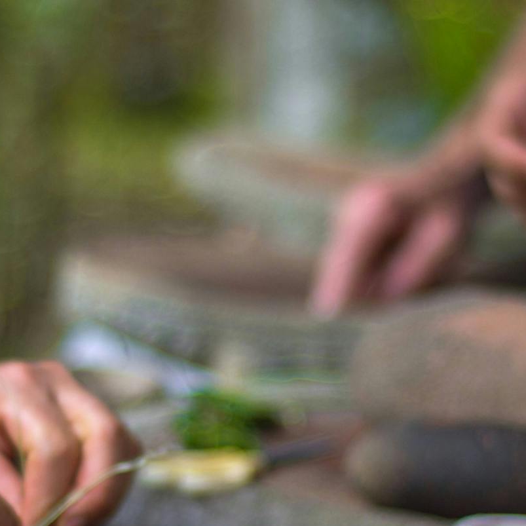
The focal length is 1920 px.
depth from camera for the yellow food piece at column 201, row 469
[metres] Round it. Around 1.09 m.
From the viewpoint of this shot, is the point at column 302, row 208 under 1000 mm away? No.
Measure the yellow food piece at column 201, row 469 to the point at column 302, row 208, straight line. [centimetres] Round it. Around 54 cm.
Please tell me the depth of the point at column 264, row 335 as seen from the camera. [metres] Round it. Around 1.33 m.
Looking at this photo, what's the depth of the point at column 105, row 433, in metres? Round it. Around 0.92 m.
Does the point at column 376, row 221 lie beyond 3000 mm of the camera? No.
